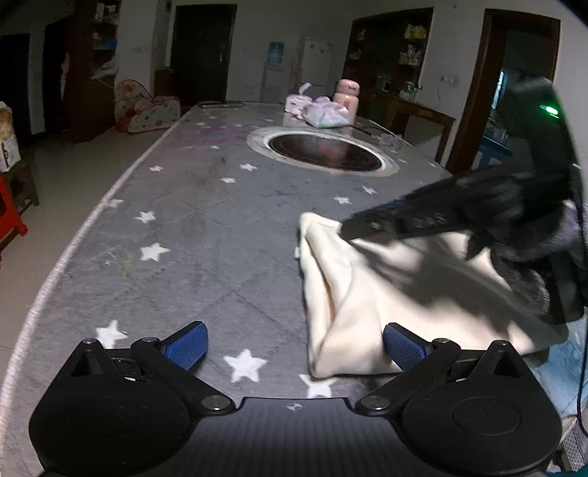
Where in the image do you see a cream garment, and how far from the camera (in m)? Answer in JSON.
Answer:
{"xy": [386, 286], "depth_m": 0.204}

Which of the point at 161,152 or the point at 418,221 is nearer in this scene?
the point at 418,221

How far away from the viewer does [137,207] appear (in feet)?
0.873

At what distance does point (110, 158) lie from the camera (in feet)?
6.650

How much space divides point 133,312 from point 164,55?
4885 mm

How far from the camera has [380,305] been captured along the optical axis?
18.7cm

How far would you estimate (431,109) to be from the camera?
1974mm

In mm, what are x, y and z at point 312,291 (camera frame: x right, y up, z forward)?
(11, -24, 193)

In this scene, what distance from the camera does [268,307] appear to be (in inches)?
7.46

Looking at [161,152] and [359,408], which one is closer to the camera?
[359,408]

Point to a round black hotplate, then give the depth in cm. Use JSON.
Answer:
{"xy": [323, 150], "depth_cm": 52.2}

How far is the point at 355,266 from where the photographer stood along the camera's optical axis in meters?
0.212

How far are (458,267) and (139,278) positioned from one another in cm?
29.2

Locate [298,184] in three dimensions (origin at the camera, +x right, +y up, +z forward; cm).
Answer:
(0.2, 9.7, 35.7)

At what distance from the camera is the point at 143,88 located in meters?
2.863

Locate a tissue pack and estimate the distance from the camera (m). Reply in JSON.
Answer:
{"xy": [325, 112], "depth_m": 0.663}

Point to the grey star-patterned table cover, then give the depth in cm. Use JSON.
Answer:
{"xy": [206, 235], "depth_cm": 24.3}

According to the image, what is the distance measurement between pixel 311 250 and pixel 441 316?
12.0 cm

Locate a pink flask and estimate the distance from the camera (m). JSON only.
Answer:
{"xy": [347, 95], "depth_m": 0.730}

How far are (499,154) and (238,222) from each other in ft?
11.641

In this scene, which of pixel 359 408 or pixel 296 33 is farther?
pixel 296 33

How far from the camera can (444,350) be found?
3.35 inches
